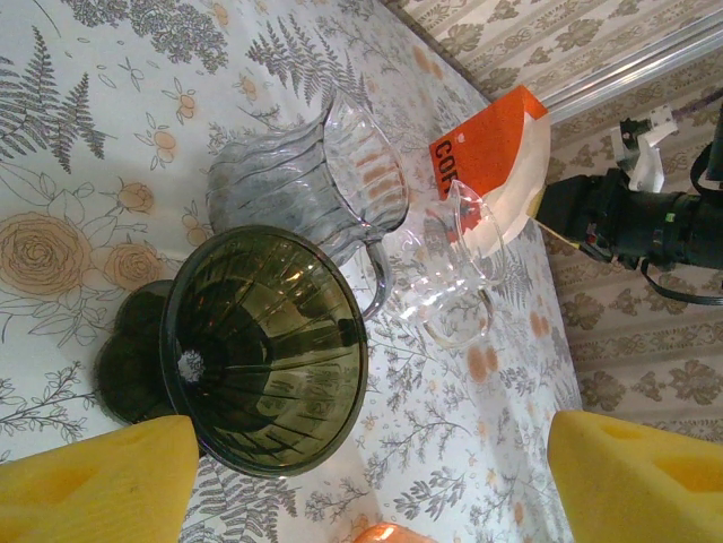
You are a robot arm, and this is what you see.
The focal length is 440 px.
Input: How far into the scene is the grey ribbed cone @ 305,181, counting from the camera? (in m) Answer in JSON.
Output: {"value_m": 0.231}
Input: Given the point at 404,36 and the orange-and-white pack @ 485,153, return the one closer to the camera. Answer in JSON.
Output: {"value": "orange-and-white pack @ 485,153"}
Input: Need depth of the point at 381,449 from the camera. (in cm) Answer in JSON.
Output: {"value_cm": 33.5}
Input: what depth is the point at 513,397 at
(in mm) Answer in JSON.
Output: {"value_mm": 531}
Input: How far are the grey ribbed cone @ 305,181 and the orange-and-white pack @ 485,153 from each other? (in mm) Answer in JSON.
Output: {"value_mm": 304}
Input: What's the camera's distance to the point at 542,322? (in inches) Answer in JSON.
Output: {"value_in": 26.9}
